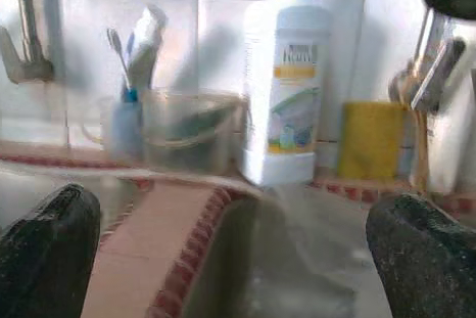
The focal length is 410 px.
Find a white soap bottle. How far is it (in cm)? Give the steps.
Pixel: (287, 24)
Edge pixels: (246, 71), (323, 74)
Span in pixels = sqrt((323 - 246)^2 + (74 - 71)^2) = 77 px
Physical span ≈ 8.0 cm
Depth = focal length * physical span / span in pixels = 410 * 8.0 / 77 = 42.6 cm
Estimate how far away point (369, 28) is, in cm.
46.8
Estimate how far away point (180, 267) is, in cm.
30.3
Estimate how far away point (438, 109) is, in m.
0.424
